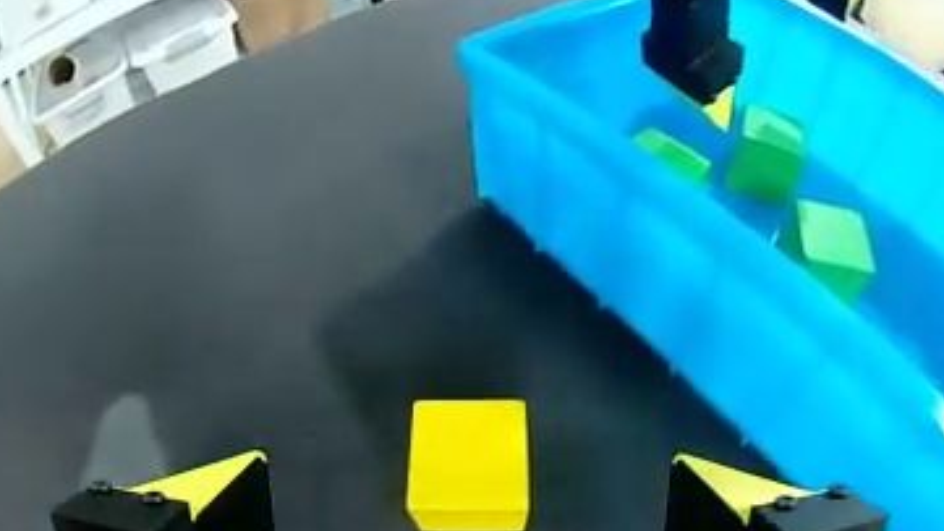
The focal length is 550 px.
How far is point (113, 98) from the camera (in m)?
1.15
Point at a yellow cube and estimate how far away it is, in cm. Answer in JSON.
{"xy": [472, 469], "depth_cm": 13.1}
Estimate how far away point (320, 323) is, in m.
0.20
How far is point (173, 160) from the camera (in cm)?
26.9
